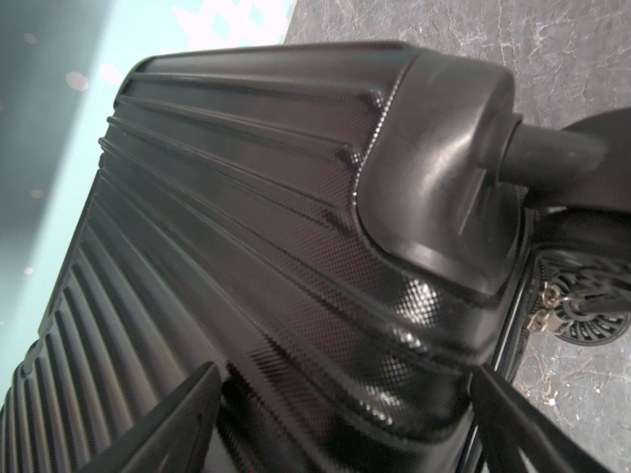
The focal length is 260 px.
**Which is closer to where the photo was taken from, point 547,79 or point 243,132?
Options: point 243,132 | point 547,79**
point 243,132

**Which is closer to where the photo was taken from, point 189,257 or point 529,32?
Options: point 189,257 | point 529,32**
point 189,257

**Which is closer to where the photo was taken from, point 101,79 or point 211,398?
Options: point 101,79 | point 211,398**
point 211,398

**how far point 529,32 from point 243,132
Options: 12.1 inches | 39.1 inches | 21.8 inches**
12.1 inches

**Give me the depth of point 213,385.
Options: 6.9 inches | 3.7 inches**
3.7 inches

**Quick check: how far is point 211,398 from point 101,79?
Options: 2.1 inches | 8.8 inches | 18.1 inches | 4.3 inches**
18.1 inches

**In the actual world, point 213,385 is how far from point 189,257?
Options: 11.1 inches | 23.3 inches | 5.3 inches | 2.5 inches**
2.5 inches

